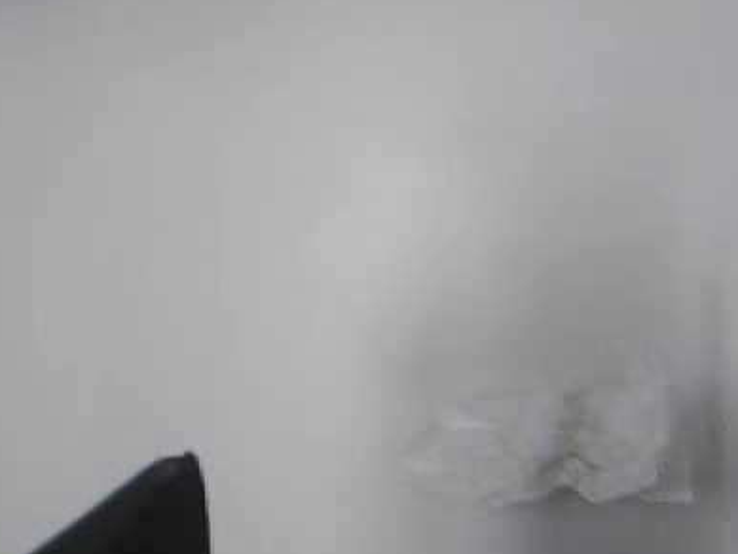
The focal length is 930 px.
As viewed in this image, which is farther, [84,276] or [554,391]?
[84,276]

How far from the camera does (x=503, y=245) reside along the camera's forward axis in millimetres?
336

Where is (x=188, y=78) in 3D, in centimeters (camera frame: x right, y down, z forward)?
(-6.5, -7.2, 34.7)

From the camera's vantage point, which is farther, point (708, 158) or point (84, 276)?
point (84, 276)

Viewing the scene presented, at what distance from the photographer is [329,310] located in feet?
1.128

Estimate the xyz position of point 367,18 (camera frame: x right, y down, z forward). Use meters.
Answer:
(0.000, -0.094, 0.339)

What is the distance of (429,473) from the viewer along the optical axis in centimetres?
32.8

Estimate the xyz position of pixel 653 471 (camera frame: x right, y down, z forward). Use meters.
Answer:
(0.103, 0.071, 0.329)

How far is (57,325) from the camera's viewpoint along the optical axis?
355 mm

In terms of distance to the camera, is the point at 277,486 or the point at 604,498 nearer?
the point at 604,498

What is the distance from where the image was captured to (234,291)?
1.140 feet

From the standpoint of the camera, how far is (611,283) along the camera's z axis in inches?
13.09

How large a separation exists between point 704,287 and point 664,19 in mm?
98

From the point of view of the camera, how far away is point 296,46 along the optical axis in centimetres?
34.2

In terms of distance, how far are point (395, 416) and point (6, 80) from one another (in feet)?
0.609

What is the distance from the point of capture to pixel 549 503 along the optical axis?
1.104 feet

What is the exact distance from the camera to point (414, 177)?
0.339 metres

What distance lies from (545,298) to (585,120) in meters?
0.066

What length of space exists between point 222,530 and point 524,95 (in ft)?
0.635

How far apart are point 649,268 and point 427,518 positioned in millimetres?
123

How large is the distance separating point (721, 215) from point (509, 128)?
8.4 cm
